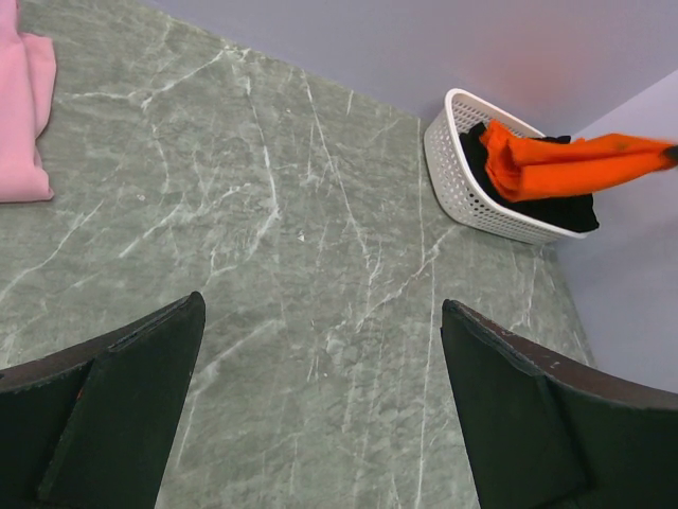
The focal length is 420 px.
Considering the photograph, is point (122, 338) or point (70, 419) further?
point (122, 338)

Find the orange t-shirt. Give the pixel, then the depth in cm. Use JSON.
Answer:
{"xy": [572, 161], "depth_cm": 59.3}

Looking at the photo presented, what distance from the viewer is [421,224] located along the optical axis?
62.7 centimetres

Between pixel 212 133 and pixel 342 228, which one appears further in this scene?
pixel 342 228

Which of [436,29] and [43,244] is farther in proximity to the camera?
[436,29]

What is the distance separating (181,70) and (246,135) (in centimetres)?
10.6

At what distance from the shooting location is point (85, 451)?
8.1 centimetres

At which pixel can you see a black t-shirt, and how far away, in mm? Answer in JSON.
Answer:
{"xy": [560, 212], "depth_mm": 743}

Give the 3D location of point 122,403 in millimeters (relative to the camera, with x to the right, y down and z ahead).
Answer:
(-50, 34, 95)

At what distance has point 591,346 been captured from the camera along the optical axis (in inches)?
30.30

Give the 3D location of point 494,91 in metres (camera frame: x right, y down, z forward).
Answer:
(0.277, -0.293, 0.729)

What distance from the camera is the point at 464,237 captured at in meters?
0.68

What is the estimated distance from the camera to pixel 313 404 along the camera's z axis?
41.4cm

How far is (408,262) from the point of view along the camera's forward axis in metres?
0.58

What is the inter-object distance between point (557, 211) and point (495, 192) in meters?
0.16

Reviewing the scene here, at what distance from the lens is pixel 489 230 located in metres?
0.70

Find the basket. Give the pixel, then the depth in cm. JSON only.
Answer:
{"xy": [461, 180], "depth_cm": 61.3}

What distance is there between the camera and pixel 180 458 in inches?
13.05

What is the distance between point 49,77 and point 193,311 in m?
0.39

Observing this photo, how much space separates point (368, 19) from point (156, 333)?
583mm
